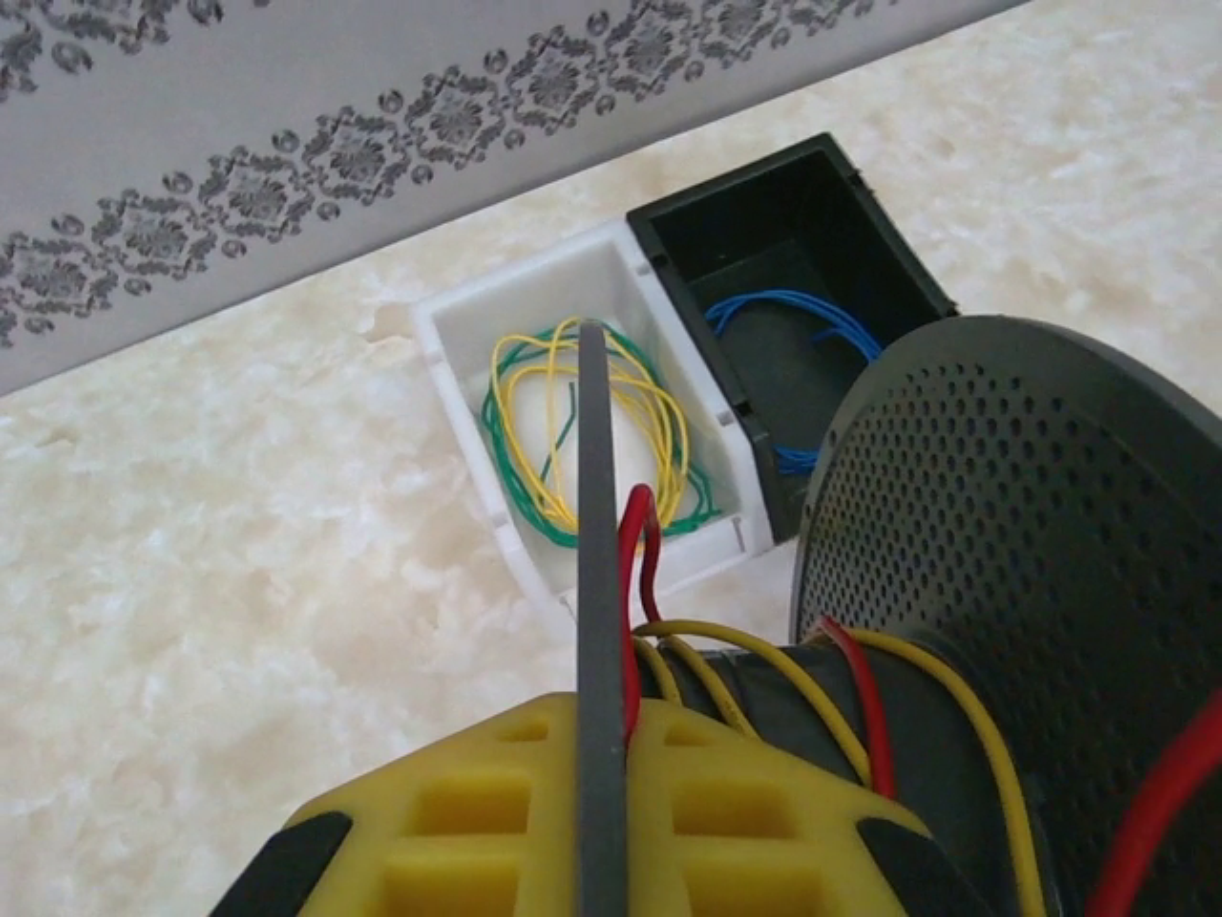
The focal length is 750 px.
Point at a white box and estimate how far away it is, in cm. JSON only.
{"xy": [596, 276], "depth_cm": 40.0}
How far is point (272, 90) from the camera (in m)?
0.366
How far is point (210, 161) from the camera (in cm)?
38.5
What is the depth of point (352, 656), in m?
0.401
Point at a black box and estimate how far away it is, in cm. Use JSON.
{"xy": [795, 220], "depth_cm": 44.4}
